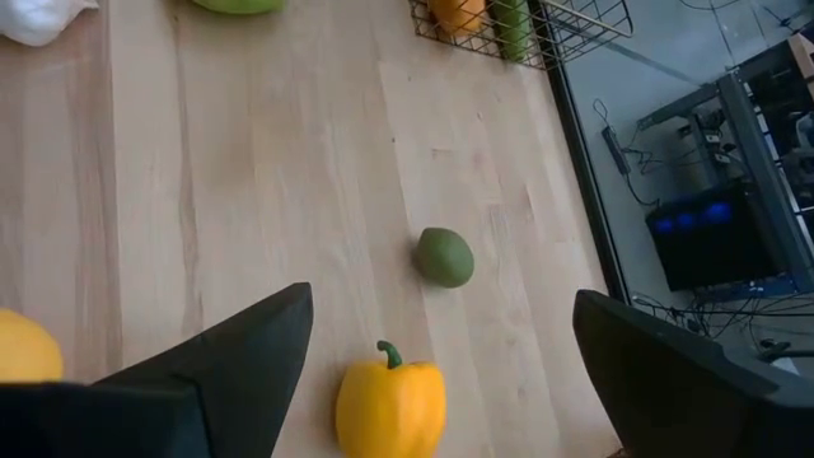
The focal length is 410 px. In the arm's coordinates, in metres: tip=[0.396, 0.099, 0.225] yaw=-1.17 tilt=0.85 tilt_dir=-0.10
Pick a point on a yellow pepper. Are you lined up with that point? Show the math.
Yellow pepper: pixel (391, 405)
Where the gripper would land if it went straight down: (272, 353)
Gap right in the image ~ 0.067 m
Gap up in the image ~ -0.034 m
Image right, in the arm's axes = (cos(yaw), sin(yaw)) = (cos(-1.17), sin(-1.17)) = (0.390, -0.921)
Image up, in the arm's axes = (-sin(yaw), cos(yaw)) = (0.921, 0.390)
Move = gap right * image right + gap up * image up = 0.067 * (0.390, -0.921) + (-0.034) * (0.921, 0.390) = (-0.005, -0.075) m
Target = tip + move = (0.396, 0.099) + (-0.005, -0.075) = (0.391, 0.024) m
Distance to move = sqrt((-0.005)**2 + (-0.075)**2) = 0.075 m
Lined up (within 0.02 m)? 0.075 >= 0.02, so no
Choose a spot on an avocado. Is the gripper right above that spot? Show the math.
Avocado: pixel (445, 257)
Where the gripper would land if it went straight down: (272, 353)
Gap right in the image ~ 0.134 m
Gap up in the image ~ 0.086 m
Image right, in the arm's axes = (cos(yaw), sin(yaw)) = (cos(-1.17), sin(-1.17)) = (0.390, -0.921)
Image up, in the arm's axes = (-sin(yaw), cos(yaw)) = (0.921, 0.390)
Move = gap right * image right + gap up * image up = 0.134 * (0.390, -0.921) + 0.086 * (0.921, 0.390) = (0.131, -0.090) m
Target = tip + move = (0.396, 0.099) + (0.131, -0.090) = (0.527, 0.009) m
Distance to move = sqrt(0.131**2 + (-0.090)**2) = 0.159 m
Lined up (within 0.02 m)? 0.159 >= 0.02, so no
